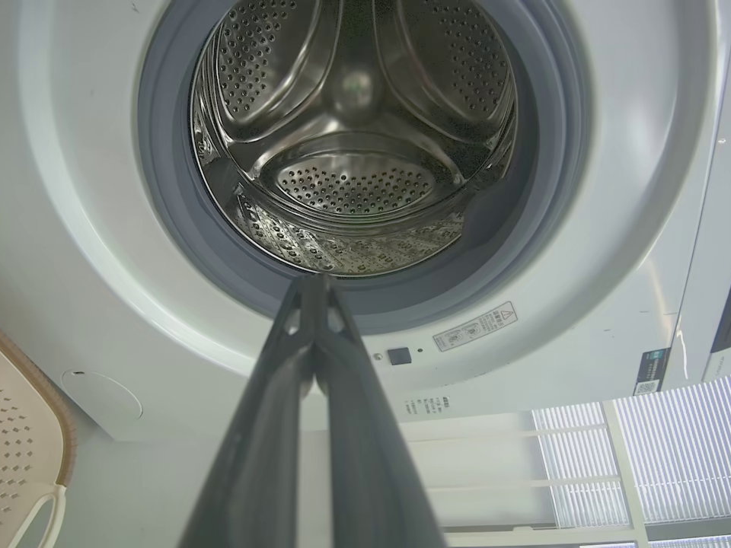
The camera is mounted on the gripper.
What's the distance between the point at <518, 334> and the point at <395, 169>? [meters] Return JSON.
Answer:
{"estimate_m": 0.416}
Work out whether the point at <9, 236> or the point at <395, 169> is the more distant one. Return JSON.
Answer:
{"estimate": "point at <395, 169>"}
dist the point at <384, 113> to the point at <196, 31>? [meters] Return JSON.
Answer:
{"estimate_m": 0.438}
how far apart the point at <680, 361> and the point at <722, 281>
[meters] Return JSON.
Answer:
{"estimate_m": 0.094}
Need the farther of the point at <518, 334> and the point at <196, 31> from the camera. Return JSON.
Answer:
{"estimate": "point at <518, 334>"}
